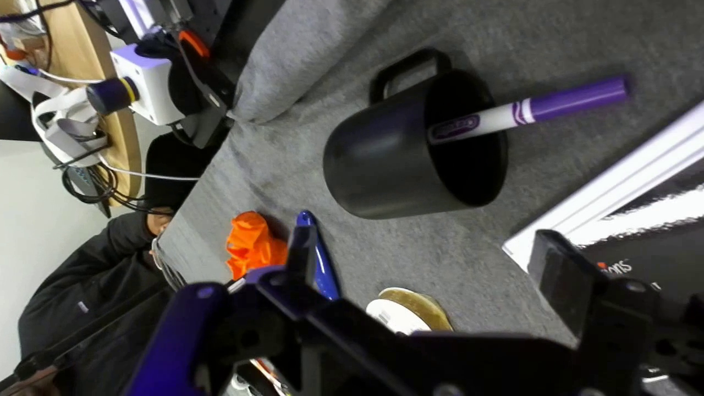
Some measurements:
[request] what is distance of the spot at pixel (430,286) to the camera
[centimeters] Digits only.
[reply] 39
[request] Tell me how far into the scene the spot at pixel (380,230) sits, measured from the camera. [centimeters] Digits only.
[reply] 40
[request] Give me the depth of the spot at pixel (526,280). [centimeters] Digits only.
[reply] 32
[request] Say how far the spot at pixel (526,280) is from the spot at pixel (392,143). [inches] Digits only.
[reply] 7
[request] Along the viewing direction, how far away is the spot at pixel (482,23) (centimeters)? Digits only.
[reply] 25
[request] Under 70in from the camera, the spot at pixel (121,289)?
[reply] yep
